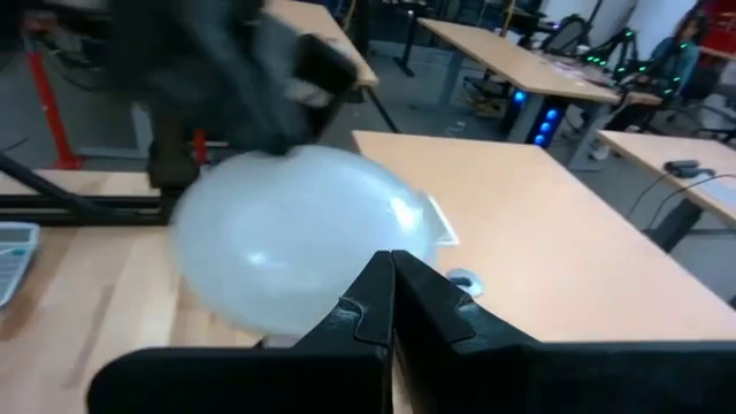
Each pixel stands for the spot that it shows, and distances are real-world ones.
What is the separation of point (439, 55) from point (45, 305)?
4.140 meters

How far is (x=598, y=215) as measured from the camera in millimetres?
969

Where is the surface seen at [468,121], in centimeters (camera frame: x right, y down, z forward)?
(89.8, -74.9, 330.6)

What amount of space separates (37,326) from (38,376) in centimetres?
7.8

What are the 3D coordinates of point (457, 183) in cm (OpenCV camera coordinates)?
(23.6, -6.0, 98.4)

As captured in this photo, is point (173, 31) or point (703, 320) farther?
point (703, 320)

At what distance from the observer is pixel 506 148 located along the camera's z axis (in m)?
1.201

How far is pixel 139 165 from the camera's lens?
2.013 m

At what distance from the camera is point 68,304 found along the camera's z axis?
1.740 feet

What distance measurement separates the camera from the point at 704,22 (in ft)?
9.393

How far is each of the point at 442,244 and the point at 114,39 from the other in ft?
2.367

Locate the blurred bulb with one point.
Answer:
[301,248]

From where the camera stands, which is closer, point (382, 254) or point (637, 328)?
point (382, 254)

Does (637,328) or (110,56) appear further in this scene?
(637,328)

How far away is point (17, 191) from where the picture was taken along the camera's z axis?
65.1 cm

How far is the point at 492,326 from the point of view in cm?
6.5

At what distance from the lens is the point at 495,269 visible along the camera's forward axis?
749 millimetres

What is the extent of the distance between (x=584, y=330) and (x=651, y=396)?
2.448 ft
